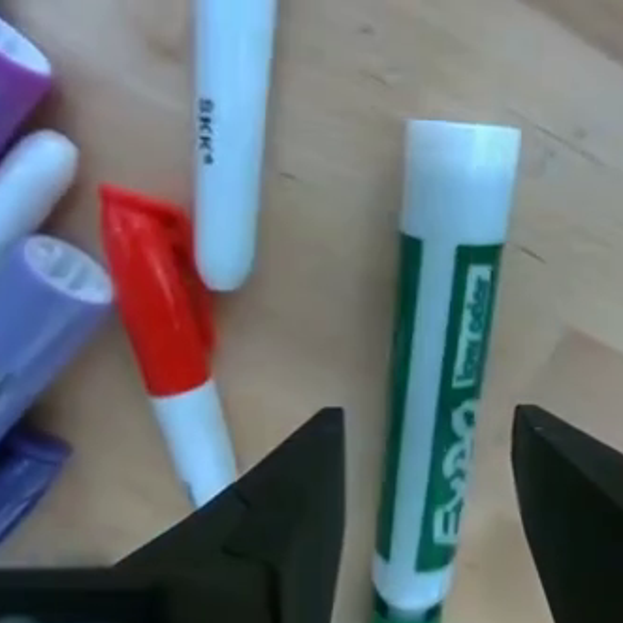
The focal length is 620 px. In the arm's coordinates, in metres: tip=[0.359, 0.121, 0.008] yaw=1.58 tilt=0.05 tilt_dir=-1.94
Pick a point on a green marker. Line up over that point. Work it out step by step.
Green marker: pixel (431, 377)
Spot straight below the gripper: (442, 442)
Offset right in the picture ≈ -0.003 m
Offset up in the picture ≈ 0.016 m
Picture right, in the arm's axes = (cos(yaw), sin(yaw)) = (cos(1.58), sin(1.58)) = (-0.009, 1.000)
Picture up, in the arm's axes = (-sin(yaw), cos(yaw)) = (-1.000, -0.009)
Move = offset right * picture right + offset up * picture up = -0.003 * (-0.009, 1.000) + 0.016 * (-1.000, -0.009) = (-0.016, -0.003) m
Goal = tip + move = (0.359, 0.121) + (-0.016, -0.003) = (0.343, 0.118) m
Distance to move = sqrt((-0.016)^2 + (-0.003)^2) = 0.016 m
Lined up before moving (within 0.02 m)? 0.016 < 0.02, so yes
